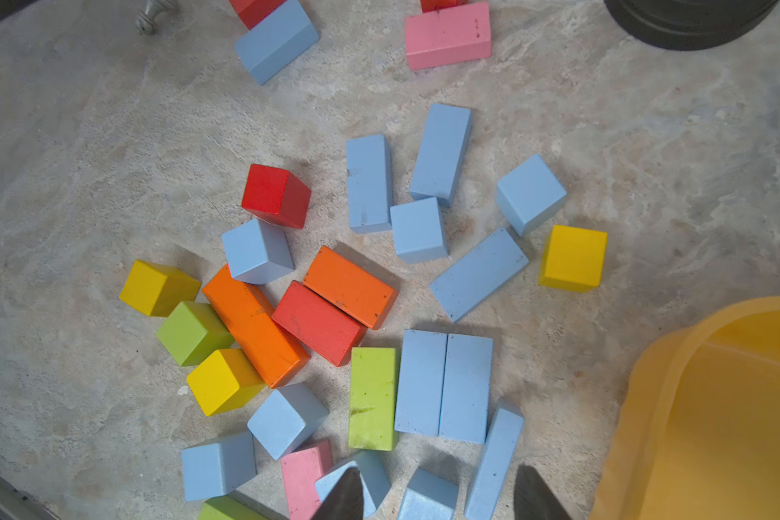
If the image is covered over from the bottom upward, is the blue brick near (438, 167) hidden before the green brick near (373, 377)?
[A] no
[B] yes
[A] no
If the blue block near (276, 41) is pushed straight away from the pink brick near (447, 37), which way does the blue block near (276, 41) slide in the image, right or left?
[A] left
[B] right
[A] left
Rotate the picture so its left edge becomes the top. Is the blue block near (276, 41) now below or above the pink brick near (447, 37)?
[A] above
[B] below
[A] above
